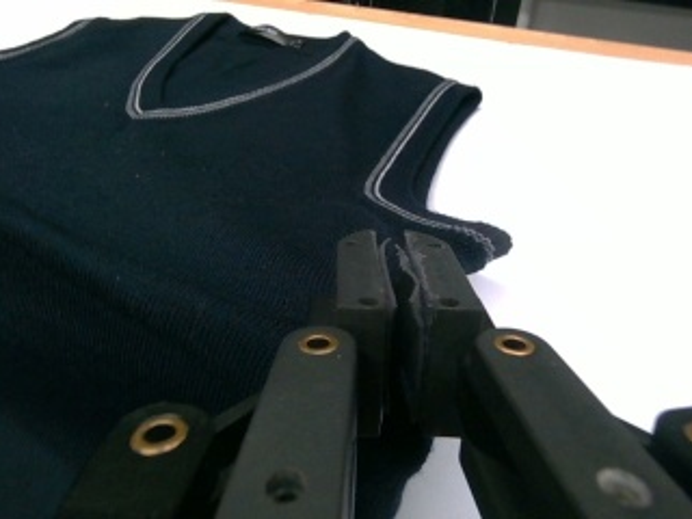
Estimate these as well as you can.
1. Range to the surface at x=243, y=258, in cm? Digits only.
18.9
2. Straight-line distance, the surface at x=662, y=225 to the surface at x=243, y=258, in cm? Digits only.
20.2
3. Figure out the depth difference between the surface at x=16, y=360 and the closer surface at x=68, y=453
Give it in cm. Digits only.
2.7
